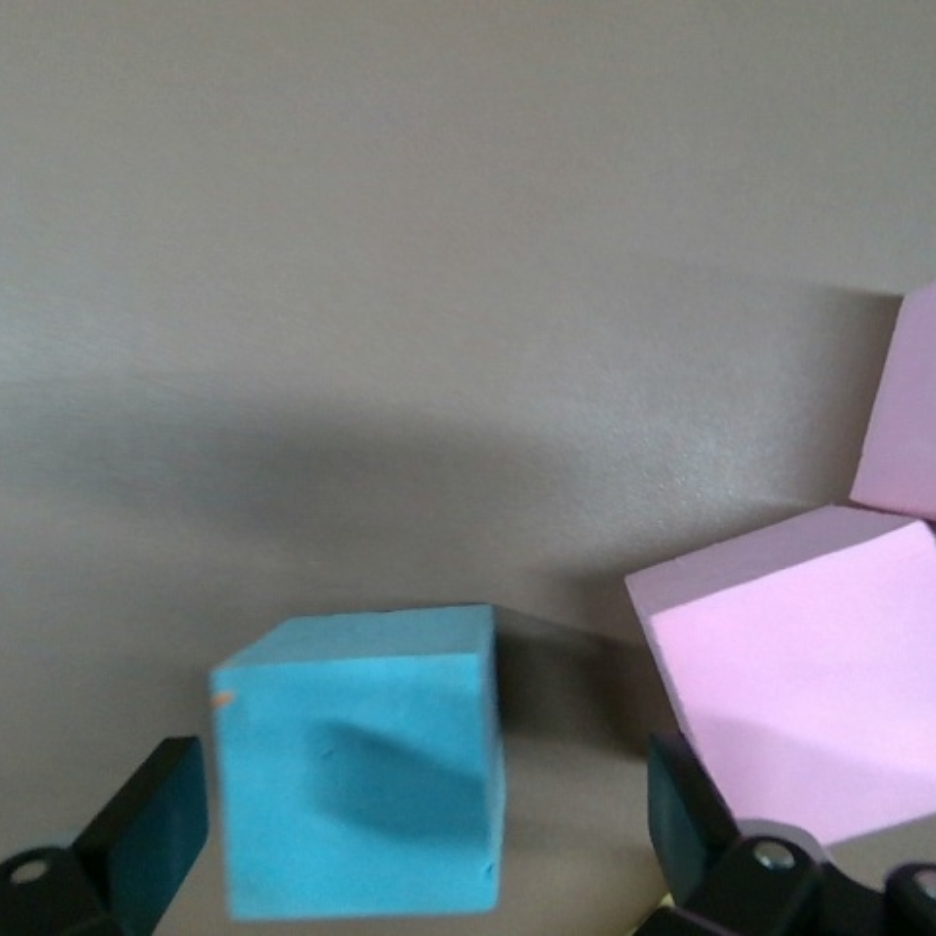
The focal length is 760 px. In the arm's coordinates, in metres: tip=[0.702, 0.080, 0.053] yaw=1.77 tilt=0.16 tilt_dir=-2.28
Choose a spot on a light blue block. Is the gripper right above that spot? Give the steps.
Light blue block: pixel (353, 720)
Going straight down, the gripper lands at: (428, 745)
Error right in the image ≈ -0.016 m
Error up in the image ≈ 0.006 m
Image right, in the arm's axes = (cos(yaw), sin(yaw)) = (cos(1.77), sin(1.77)) = (-0.198, 0.980)
Image up, in the arm's axes = (-sin(yaw), cos(yaw)) = (-0.980, -0.198)
Move = error right × image right + error up × image up = -0.016 × (-0.198, 0.980) + 0.006 × (-0.980, -0.198) = (-0.003, -0.017) m
Goal = tip + move = (0.702, 0.080) + (-0.003, -0.017) = (0.699, 0.063) m
Distance to move = √((-0.003)² + (-0.017)²) = 0.017 m
Lined up (within 0.02 m)? 0.017 < 0.02, so yes
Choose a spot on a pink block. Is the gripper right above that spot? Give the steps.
Pink block: pixel (839, 710)
Going straight down, the gripper lands at: (428, 745)
Error right in the image ≈ 0.086 m
Error up in the image ≈ 0.009 m
Image right, in the arm's axes = (cos(yaw), sin(yaw)) = (cos(1.77), sin(1.77)) = (-0.198, 0.980)
Image up, in the arm's axes = (-sin(yaw), cos(yaw)) = (-0.980, -0.198)
Move = error right × image right + error up × image up = 0.086 × (-0.198, 0.980) + 0.009 × (-0.980, -0.198) = (-0.026, 0.082) m
Goal = tip + move = (0.702, 0.080) + (-0.026, 0.082) = (0.676, 0.162) m
Distance to move = √((-0.026)² + 0.082²) = 0.086 m
Lined up (within 0.02 m)? 0.086 ≥ 0.02, so no
